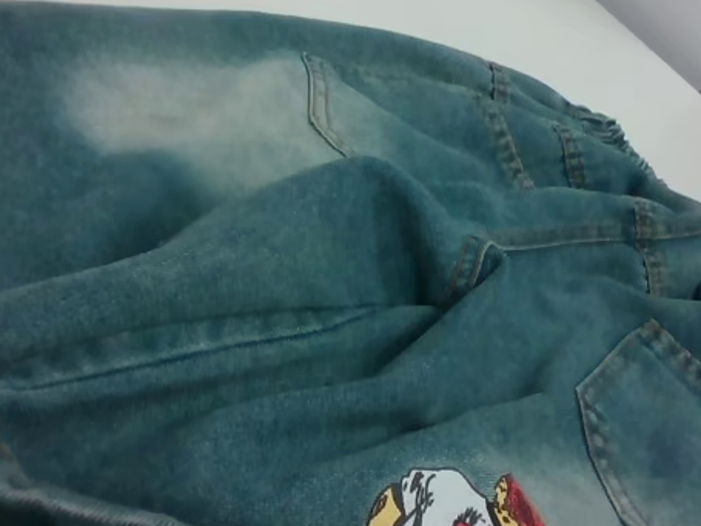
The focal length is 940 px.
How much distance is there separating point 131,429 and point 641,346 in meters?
0.266

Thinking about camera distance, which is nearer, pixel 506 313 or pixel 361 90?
pixel 506 313

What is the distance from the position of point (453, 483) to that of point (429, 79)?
277 millimetres

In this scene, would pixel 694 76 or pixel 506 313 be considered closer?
pixel 506 313

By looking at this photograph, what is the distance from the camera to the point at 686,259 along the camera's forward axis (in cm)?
49.1

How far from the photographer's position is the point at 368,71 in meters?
0.488

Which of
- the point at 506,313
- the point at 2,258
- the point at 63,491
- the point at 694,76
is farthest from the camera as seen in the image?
the point at 694,76

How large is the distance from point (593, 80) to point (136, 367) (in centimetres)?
55.6

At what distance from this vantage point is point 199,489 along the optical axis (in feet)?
0.764

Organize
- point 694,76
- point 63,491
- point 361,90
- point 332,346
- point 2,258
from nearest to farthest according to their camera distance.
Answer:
point 63,491 → point 2,258 → point 332,346 → point 361,90 → point 694,76

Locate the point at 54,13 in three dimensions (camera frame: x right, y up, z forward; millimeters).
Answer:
(-116, 98, 370)

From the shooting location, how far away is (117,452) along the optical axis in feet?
0.765

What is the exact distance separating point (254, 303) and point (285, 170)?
106mm

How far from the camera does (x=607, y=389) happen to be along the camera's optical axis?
0.388 metres

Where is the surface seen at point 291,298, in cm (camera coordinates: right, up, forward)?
(-1.9, -1.2, 30.4)

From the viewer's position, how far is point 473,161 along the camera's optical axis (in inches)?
18.45

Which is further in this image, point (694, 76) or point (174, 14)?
point (694, 76)

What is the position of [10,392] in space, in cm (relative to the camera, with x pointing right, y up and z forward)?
(-8.0, -3.0, 21.7)

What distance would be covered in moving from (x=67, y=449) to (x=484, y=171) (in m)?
0.292

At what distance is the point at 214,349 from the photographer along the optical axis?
0.273 m

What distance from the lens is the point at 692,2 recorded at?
912 mm

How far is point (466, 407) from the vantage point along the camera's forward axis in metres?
0.327

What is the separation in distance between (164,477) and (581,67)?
0.584 m
